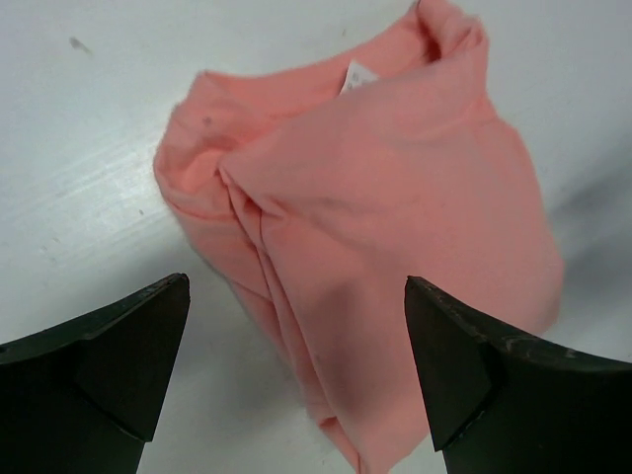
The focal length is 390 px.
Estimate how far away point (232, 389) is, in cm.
23.5
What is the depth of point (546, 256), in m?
0.255
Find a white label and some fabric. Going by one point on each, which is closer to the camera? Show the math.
White label: pixel (358, 76), depth ≈ 24.4 cm
Fabric: pixel (319, 197), depth ≈ 20.0 cm
Comparison: 20.0 < 24.4
Closer to the camera: fabric
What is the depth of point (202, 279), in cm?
22.5
